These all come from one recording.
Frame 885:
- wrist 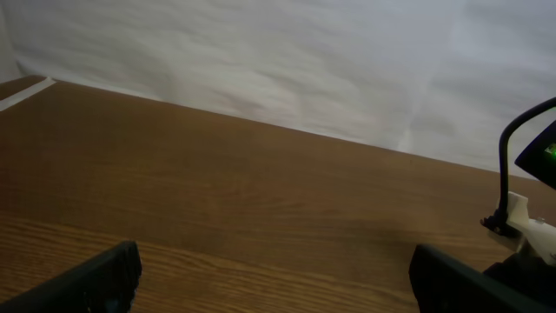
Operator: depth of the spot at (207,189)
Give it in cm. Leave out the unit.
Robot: 40.0
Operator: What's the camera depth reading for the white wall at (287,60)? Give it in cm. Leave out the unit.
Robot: 57.4
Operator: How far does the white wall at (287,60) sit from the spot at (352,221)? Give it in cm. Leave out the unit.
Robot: 34.8
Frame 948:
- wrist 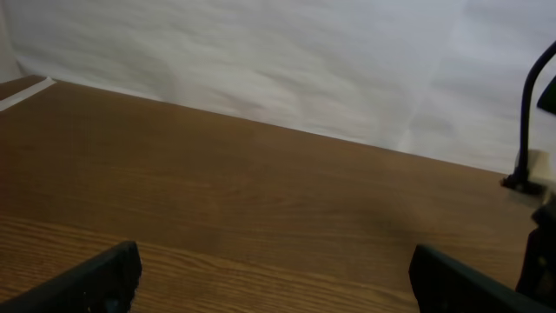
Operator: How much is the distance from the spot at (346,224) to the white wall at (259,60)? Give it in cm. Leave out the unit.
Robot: 37.0
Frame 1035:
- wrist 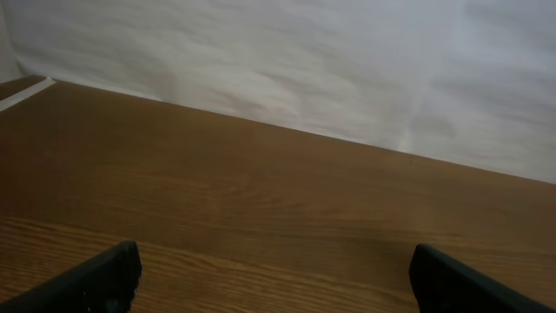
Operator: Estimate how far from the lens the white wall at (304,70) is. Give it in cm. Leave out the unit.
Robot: 58.0
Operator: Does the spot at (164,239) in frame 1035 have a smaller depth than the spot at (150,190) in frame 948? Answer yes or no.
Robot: yes
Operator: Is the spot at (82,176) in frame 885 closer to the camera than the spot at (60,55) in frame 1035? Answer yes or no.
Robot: yes
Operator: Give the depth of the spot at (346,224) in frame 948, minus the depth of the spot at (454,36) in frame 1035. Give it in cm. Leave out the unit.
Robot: -13.9
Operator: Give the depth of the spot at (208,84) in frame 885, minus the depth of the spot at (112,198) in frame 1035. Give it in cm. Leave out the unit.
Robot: 25.8
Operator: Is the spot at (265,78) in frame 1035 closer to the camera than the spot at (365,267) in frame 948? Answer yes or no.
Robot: no
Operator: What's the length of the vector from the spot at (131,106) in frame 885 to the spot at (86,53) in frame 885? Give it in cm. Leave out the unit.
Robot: 15.5
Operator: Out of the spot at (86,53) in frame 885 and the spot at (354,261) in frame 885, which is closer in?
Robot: spot at (354,261) in frame 885
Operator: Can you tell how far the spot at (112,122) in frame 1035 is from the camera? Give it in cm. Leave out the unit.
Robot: 51.1
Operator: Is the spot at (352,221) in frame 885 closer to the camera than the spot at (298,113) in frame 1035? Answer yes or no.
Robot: yes
